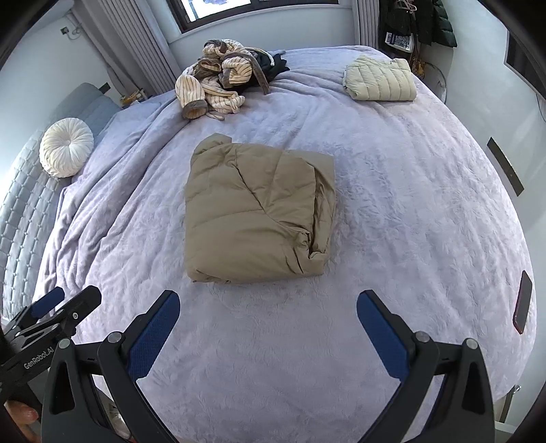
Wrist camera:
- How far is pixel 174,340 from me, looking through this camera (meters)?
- Estimated at 0.380 m.
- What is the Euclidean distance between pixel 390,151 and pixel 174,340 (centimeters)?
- My estimate is 70.6 cm.
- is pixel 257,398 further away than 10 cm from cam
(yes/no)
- yes
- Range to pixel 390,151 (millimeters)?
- Its depth is about 471 mm.
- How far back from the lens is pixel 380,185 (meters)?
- Roughly 0.434 m.
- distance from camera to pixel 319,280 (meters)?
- About 0.378 m.
